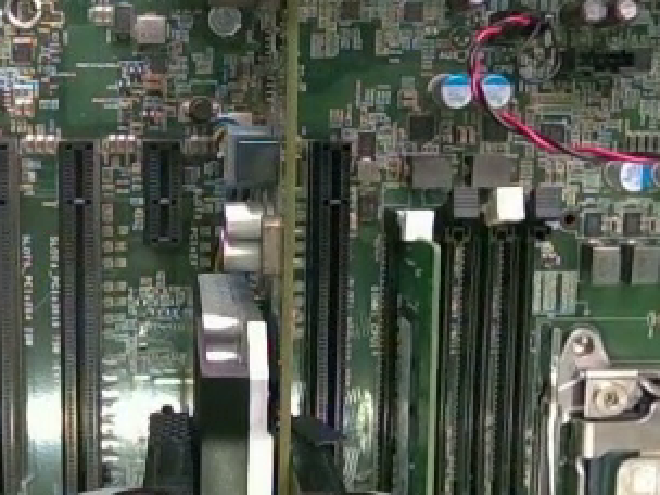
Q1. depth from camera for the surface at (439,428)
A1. Around 23.2 centimetres.

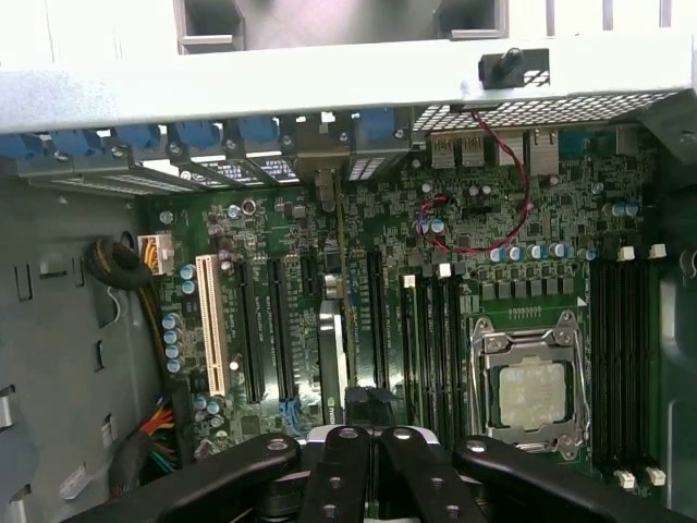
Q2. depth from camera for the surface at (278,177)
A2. Around 23.0 centimetres.

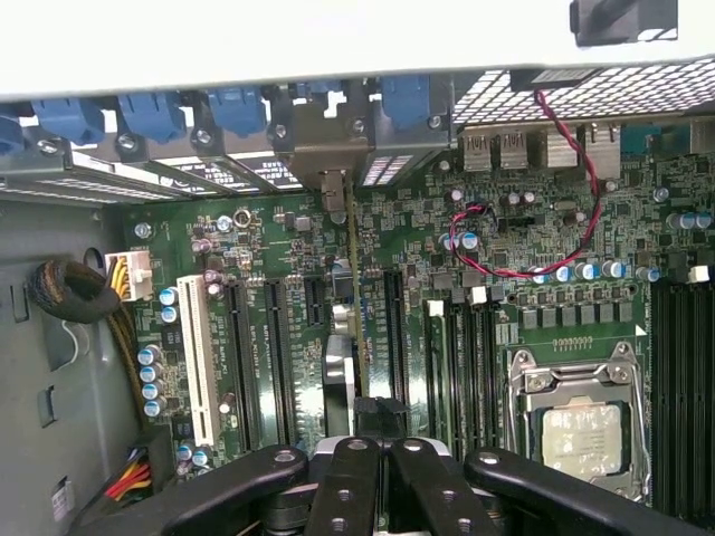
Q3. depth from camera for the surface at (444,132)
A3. Around 11.7 centimetres.

